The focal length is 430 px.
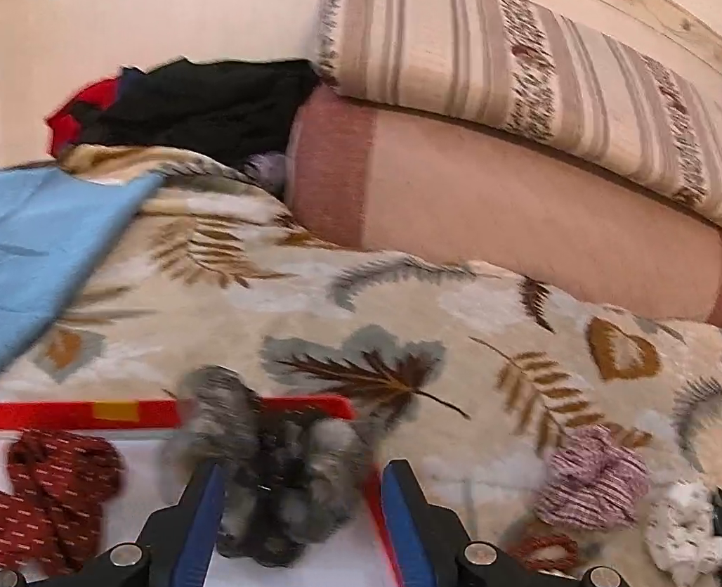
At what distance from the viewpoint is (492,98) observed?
1.516 feet

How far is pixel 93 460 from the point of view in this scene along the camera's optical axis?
0.169m

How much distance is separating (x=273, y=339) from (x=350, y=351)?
6.1cm

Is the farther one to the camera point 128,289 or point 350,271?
point 350,271

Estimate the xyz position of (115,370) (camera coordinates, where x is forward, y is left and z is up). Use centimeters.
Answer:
(26.3, 17.1, -5.0)

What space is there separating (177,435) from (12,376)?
17.4 centimetres

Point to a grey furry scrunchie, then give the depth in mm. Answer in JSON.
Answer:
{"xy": [281, 453], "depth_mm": 181}

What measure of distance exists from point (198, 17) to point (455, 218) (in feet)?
2.031

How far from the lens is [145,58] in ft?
2.304

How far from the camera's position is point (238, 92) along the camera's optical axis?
2.003 ft

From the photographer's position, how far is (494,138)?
0.526 metres

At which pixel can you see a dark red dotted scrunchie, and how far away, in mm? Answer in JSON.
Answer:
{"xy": [48, 500], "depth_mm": 138}

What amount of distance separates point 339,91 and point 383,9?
130 millimetres

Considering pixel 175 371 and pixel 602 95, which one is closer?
pixel 175 371

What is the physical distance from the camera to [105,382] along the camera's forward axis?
0.249m

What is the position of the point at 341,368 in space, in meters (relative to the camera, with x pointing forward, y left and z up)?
(0.320, 0.014, -0.056)

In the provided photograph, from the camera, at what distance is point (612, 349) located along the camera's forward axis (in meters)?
0.434

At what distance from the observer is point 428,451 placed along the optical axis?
0.864ft

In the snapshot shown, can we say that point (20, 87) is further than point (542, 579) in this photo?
Yes
